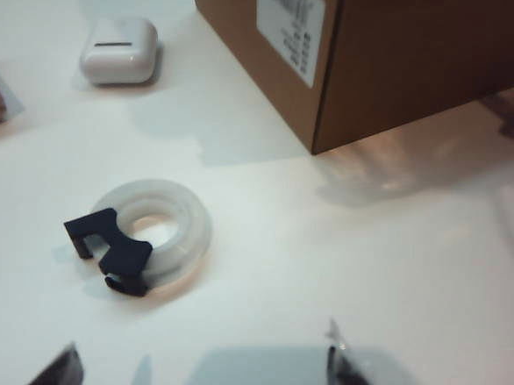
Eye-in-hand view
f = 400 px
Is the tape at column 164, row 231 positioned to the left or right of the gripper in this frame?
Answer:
Left
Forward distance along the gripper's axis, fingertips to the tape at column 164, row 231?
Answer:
86 millimetres
